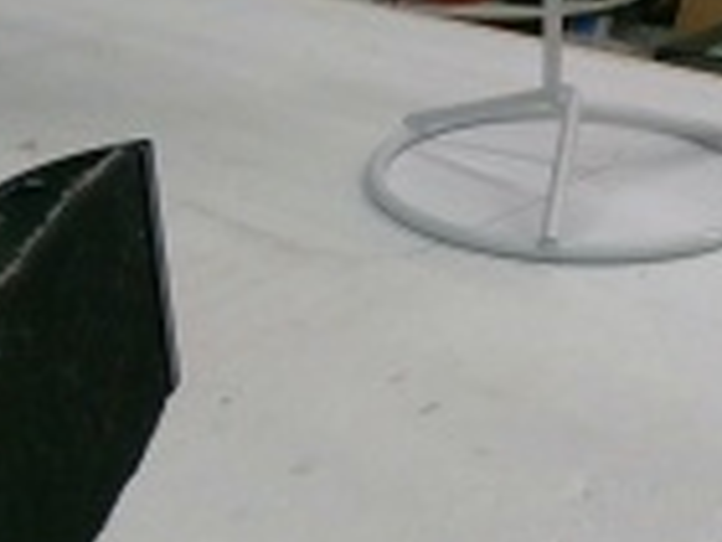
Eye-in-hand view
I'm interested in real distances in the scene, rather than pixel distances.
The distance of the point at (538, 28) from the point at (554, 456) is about 270.6 cm.
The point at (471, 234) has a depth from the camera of 32.8 cm.
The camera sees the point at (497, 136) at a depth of 41.2 cm.
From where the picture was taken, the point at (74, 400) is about 8.5 cm away.
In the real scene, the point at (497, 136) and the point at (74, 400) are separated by 34.0 cm, point to point.
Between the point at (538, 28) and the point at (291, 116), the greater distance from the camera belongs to the point at (538, 28).
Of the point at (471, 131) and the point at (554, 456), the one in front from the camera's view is the point at (554, 456).
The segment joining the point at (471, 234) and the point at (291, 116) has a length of 13.9 cm.
